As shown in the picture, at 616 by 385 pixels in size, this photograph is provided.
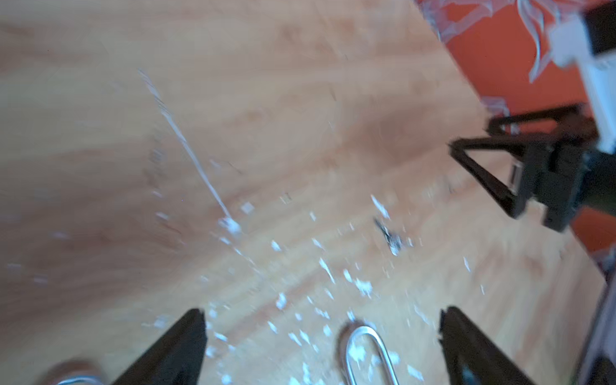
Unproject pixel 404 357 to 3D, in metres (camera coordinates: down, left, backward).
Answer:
(0.150, -0.096, -0.290)

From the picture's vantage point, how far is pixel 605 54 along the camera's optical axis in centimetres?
16.3

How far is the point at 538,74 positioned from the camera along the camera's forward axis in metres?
0.515

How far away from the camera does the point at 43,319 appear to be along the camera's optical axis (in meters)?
0.201

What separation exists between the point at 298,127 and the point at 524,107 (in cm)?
52.2

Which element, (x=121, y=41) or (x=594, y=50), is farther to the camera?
(x=121, y=41)

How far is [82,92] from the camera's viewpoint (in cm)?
25.4

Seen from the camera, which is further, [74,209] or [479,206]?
[479,206]

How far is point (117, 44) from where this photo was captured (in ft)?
0.920

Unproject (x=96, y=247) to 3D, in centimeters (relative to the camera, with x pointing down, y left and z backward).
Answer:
(3.7, 15.7, -22.4)

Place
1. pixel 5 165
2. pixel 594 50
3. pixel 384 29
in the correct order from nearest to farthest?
pixel 594 50 → pixel 5 165 → pixel 384 29

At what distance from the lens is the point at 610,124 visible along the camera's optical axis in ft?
0.571

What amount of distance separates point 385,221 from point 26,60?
0.376 m

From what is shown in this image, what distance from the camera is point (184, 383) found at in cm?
9.1

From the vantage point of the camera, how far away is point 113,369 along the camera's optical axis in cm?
20.7

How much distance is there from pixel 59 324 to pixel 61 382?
0.032 m

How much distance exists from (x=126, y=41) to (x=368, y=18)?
385 mm

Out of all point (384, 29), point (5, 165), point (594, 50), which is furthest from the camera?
point (384, 29)

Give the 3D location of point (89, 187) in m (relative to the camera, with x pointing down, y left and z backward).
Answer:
(-0.005, 0.173, -0.233)

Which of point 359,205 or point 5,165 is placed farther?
point 359,205

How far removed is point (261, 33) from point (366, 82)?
167mm

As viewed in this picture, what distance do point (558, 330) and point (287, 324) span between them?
1.288 feet

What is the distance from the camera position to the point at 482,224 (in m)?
0.407
